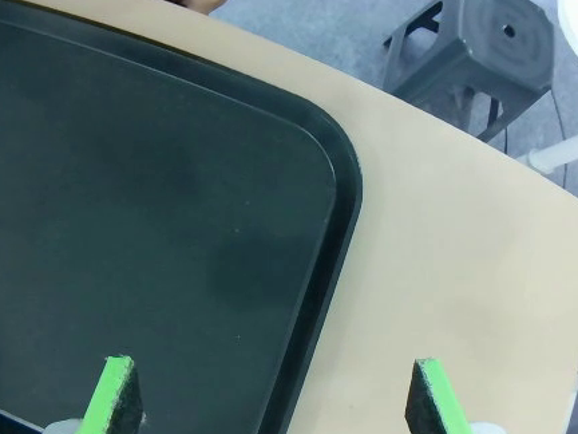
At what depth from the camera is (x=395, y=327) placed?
0.310 m

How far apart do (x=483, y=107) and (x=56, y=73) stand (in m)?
1.216

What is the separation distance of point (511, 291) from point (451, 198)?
0.278ft

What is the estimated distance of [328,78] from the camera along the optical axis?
32.6 centimetres

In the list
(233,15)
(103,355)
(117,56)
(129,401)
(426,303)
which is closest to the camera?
(129,401)

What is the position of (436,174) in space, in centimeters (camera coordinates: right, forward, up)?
(10.5, 33.2, 3.0)

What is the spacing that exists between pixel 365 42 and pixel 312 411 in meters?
1.182

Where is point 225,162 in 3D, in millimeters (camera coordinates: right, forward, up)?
(-39, 297, 34)

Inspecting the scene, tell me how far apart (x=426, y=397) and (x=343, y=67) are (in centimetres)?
122.4

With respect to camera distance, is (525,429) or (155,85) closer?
(155,85)

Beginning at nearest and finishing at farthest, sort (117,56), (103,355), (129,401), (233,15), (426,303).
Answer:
(129,401) < (103,355) < (117,56) < (426,303) < (233,15)

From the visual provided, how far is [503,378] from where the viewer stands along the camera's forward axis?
0.322 m

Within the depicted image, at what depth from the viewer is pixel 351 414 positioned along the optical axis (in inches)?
11.63

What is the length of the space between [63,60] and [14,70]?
36 mm

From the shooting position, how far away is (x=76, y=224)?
0.273 metres

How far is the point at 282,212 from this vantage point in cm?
30.1

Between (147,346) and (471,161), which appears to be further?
(471,161)

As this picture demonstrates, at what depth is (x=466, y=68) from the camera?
3.122ft

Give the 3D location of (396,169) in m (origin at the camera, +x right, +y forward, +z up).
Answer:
(0.074, 0.326, 0.033)

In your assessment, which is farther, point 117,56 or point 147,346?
point 117,56

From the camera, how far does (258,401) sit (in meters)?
0.279

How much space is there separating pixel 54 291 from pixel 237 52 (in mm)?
194

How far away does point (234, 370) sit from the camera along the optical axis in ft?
0.917
